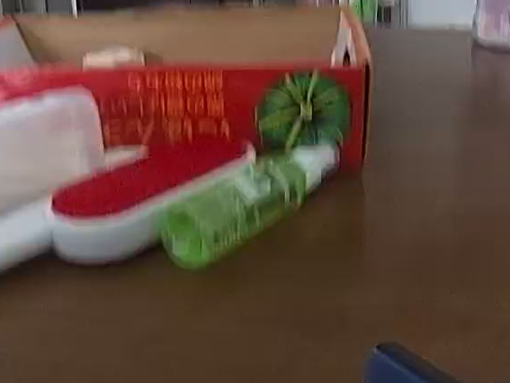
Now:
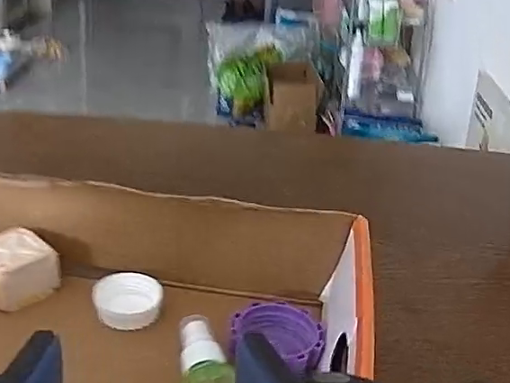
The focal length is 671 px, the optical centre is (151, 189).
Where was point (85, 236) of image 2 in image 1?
[157, 48]
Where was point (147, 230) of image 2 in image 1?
[204, 36]
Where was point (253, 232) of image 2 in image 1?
[276, 26]
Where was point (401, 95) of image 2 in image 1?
hidden
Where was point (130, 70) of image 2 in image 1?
hidden
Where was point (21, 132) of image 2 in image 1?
hidden
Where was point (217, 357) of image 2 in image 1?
hidden
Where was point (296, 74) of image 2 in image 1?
hidden
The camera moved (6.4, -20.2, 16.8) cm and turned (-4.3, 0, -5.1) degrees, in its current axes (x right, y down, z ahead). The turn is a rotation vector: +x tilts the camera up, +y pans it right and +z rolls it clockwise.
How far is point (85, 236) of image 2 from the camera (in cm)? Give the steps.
In image 1: (157, 48)
Lens distortion: small
Without the rotation = (157, 48) rotated by (4.3, 0, 5.1) degrees = (172, -4)
Parallax in y = -4 - 236 = -240 px
Pixels from centre = -4 - 189 = -193 px
Depth = (focal length * move down - pixels from centre * move ahead) / parallax = (671 * (-20.2) - (-193) * 16.8) / (-240) = (-13554.2 - (-3242.4)) / (-240) = -10311.8 / (-240) = 43.0 cm
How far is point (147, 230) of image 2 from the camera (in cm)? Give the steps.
In image 1: (204, 36)
Lens distortion: small
Without the rotation = (204, 36) rotated by (4.3, 0, 5.1) degrees = (221, -12)
Parallax in y = -12 - 230 = -242 px
Pixels from centre = -12 - 189 = -201 px
Depth = (focal length * move down - pixels from centre * move ahead) / parallax = (671 * (-20.2) - (-201) * 16.8) / (-242) = (-13554.2 - (-3376.8)) / (-242) = -10177.4 / (-242) = 42.1 cm
